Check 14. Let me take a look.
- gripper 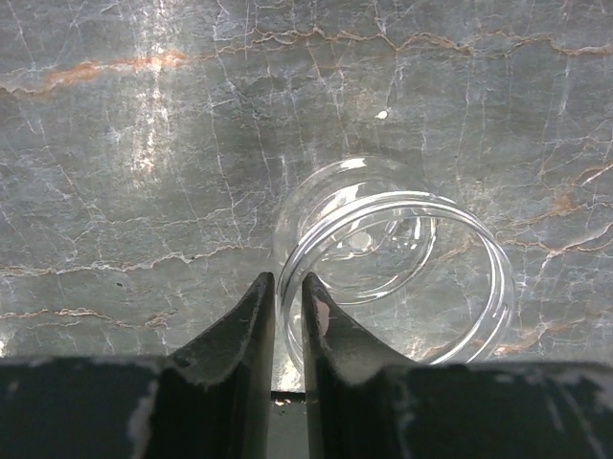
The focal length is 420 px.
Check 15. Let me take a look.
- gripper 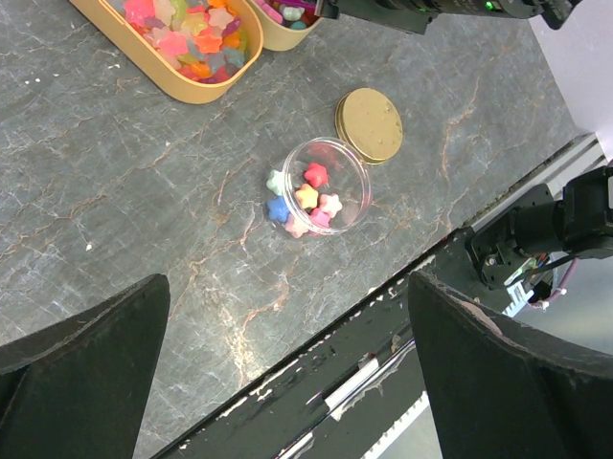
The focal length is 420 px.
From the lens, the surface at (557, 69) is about 691 mm away.
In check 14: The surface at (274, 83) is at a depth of 161 mm.
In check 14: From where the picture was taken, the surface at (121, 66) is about 151 mm away.
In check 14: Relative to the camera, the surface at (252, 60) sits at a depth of 157 mm.
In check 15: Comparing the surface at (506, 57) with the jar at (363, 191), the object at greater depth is the surface at (506, 57).
